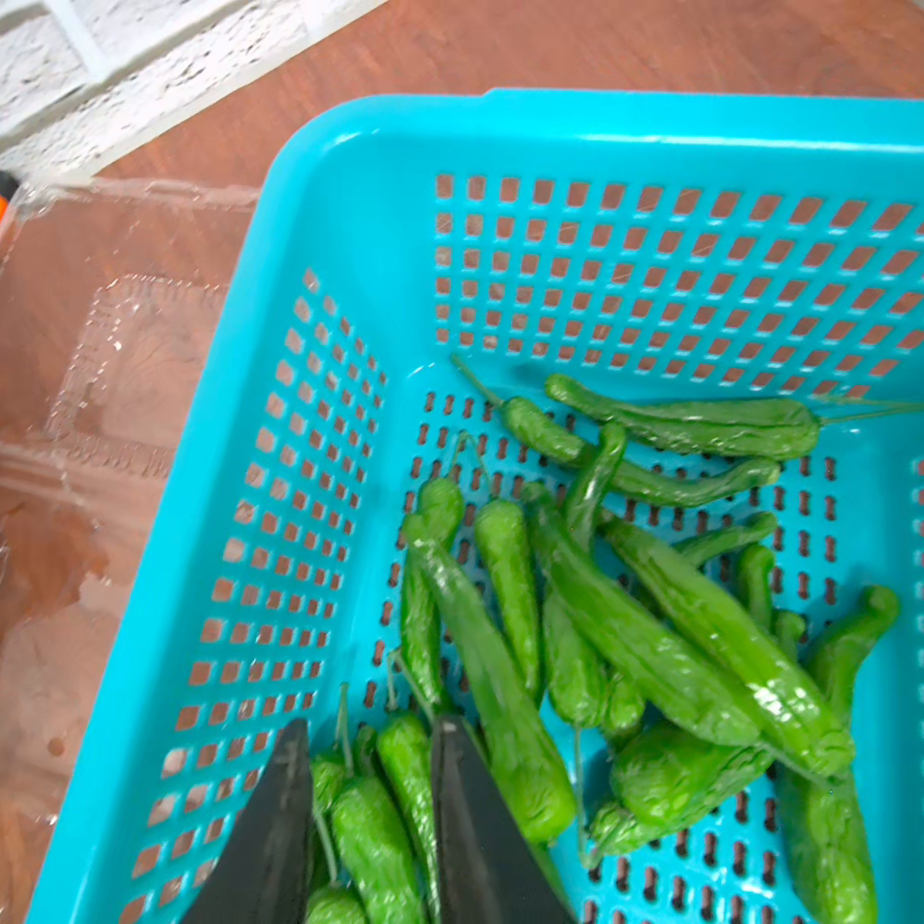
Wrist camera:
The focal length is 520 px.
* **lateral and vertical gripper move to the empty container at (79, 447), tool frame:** Left by 159 mm, then down by 26 mm.
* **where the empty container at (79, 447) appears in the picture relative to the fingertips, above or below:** Above.
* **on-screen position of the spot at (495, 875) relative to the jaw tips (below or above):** Below.
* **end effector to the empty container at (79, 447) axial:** 177 mm.
